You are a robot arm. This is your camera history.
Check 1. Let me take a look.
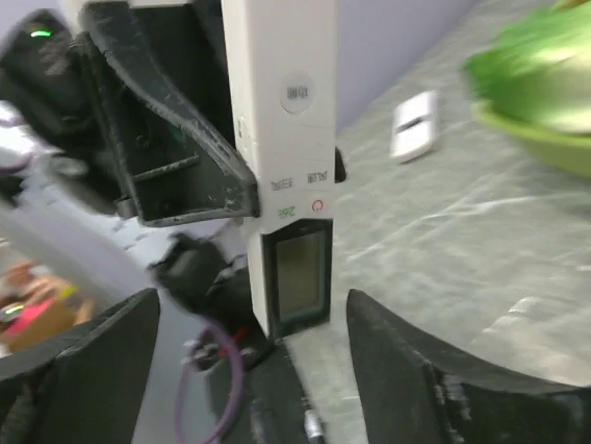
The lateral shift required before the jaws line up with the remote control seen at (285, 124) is 1.1 centimeters right.
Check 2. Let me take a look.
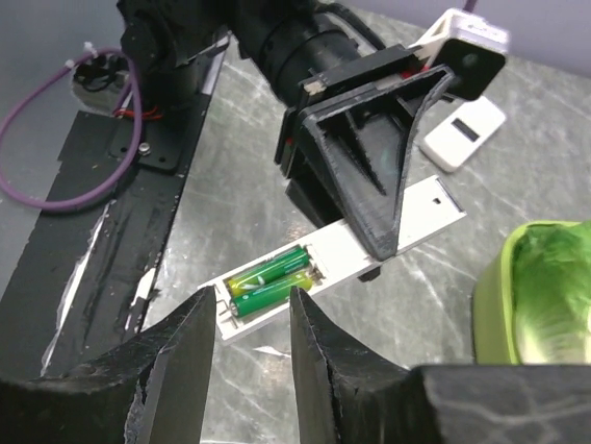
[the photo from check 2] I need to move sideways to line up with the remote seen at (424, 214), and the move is 9.2 centimeters right.
